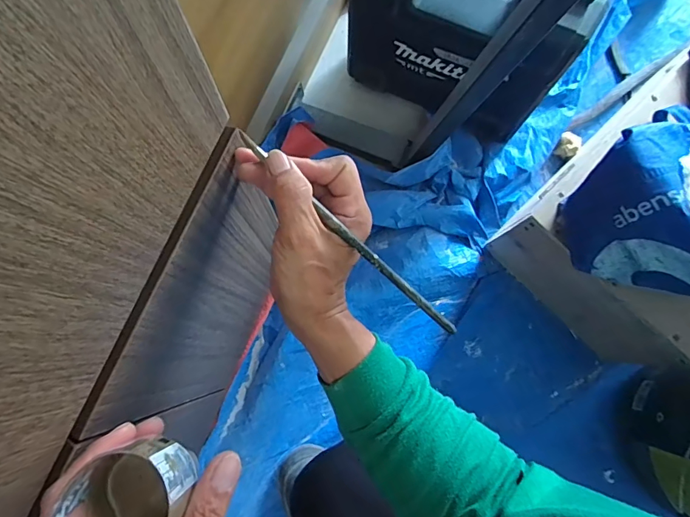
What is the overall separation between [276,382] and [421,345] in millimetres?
248

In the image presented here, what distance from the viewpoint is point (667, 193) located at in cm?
46.5

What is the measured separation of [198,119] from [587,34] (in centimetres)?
51.7

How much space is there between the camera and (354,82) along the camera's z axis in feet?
2.71

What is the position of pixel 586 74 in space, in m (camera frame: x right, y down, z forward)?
(0.442, -0.339, 0.813)

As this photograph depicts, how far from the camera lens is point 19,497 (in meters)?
0.23

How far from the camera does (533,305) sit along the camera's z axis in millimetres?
772

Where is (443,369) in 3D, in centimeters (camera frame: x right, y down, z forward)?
(16.3, 18.4, 74.9)

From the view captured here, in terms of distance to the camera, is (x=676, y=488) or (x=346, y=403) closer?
(x=346, y=403)

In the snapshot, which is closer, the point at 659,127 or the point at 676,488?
the point at 659,127

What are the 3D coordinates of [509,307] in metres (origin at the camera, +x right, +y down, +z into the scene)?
(0.281, 0.083, 0.772)

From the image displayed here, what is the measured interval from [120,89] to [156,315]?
0.18 metres

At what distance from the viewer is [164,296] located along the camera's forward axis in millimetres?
312

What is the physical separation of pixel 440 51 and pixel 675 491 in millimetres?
685

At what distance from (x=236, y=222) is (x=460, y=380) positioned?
500 mm

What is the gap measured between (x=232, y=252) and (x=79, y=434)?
0.20 metres

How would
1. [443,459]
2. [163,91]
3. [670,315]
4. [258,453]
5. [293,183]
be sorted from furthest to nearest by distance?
[258,453], [670,315], [443,459], [293,183], [163,91]

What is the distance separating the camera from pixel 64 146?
0.17 meters

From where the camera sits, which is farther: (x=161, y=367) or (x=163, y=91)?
(x=161, y=367)

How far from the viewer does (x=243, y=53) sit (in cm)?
54.1

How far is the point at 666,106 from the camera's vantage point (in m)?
0.61

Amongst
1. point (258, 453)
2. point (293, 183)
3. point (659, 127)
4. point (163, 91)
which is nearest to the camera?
point (163, 91)

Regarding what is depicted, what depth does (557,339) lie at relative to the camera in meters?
0.76
